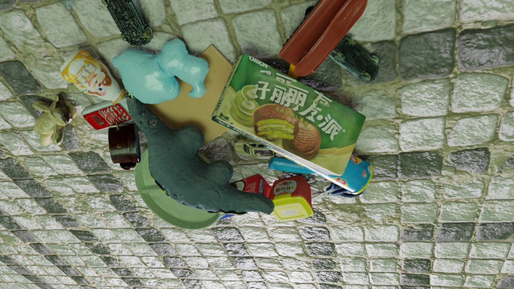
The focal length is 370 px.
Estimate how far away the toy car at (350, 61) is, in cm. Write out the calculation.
Endpoints: (337, 43), (376, 76)
True size ≈ 7.8 cm
Apparent size = √((376 - 337)² + (76 - 43)²) = 51 px
Depth = focal length · true size / apparent size = 370 · 7.8 / 51 = 56.6 cm
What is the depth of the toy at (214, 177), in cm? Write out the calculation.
Endpoints: (128, 97), (246, 213)
True size ≈ 32.8 cm
Apparent size = √((246 - 128)² + (213 - 97)²) = 165 px
Depth = focal length · true size / apparent size = 370 · 32.8 / 165 = 73.6 cm
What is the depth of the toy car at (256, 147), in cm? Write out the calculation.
Endpoints: (235, 138), (274, 156)
True size ≈ 8.8 cm
Apparent size = √((274 - 235)² + (156 - 138)²) = 43 px
Depth = focal length · true size / apparent size = 370 · 8.8 / 43 = 75.7 cm
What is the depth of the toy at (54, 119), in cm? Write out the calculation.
Endpoints: (57, 94), (57, 145)
True size ≈ 10.8 cm
Apparent size = 145 - 94 = 51 px
Depth = focal length · true size / apparent size = 370 · 10.8 / 51 = 78.4 cm
